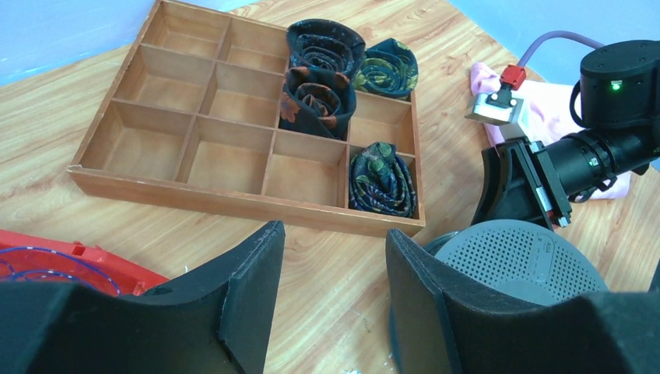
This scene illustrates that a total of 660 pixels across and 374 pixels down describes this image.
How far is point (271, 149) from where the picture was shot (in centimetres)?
35.6

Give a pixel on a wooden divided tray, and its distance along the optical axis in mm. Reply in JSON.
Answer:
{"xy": [233, 205], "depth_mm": 338}

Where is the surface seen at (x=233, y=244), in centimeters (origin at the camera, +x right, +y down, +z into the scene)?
(-10.7, 5.6, 34.8)

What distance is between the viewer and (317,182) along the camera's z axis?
0.403 m

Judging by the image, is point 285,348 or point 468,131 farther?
point 468,131

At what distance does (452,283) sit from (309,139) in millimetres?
311

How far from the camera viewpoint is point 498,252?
0.318 meters

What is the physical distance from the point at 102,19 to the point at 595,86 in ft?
1.736

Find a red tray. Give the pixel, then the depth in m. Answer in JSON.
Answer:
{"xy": [93, 268], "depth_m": 0.250}

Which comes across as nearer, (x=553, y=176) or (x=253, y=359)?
(x=253, y=359)

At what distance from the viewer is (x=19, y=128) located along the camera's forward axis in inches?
13.74

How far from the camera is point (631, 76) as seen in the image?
0.278m

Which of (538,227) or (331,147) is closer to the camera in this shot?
(538,227)

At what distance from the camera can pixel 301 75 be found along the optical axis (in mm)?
388

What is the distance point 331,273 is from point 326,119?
0.167 meters

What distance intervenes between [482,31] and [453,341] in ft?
2.414

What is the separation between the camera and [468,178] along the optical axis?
1.539 ft

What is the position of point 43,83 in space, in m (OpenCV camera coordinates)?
(-0.334, -0.121, 0.378)

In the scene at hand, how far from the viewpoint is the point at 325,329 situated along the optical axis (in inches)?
13.04
